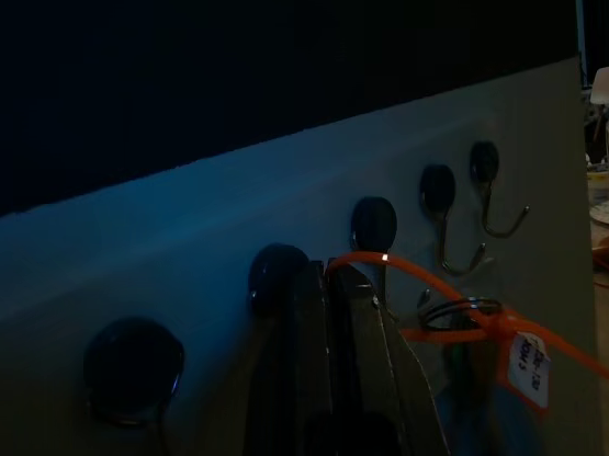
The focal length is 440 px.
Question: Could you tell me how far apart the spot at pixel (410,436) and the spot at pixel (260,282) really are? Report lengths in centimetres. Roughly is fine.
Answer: 5 cm

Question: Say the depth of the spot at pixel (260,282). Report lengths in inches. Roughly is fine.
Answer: 4 in

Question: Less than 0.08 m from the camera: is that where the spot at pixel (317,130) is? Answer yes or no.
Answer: No

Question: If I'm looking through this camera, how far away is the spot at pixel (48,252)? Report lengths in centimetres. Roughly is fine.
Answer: 8 cm

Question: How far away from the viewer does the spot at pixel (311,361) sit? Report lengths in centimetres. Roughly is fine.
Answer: 7 cm

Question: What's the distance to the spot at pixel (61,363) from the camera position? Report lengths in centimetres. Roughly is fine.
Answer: 8 cm

